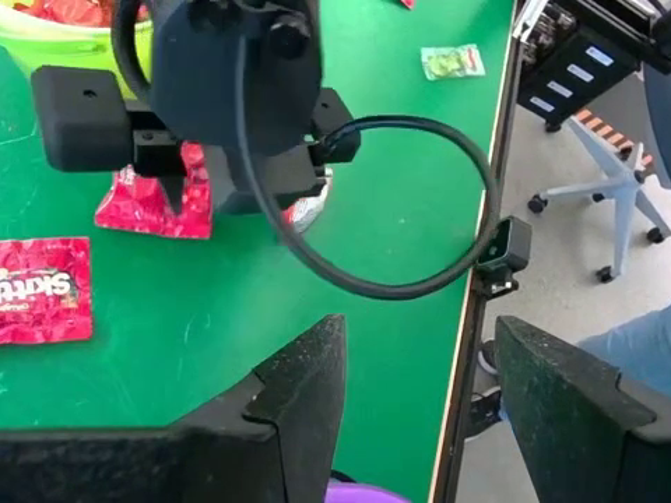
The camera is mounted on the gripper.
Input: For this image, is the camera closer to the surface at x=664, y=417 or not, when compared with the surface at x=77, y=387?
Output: yes
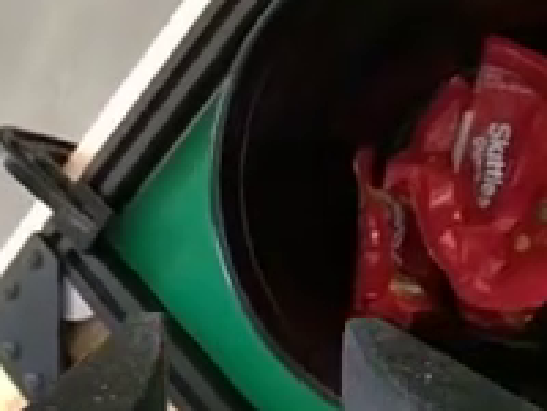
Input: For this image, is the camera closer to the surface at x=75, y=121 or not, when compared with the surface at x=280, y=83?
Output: no
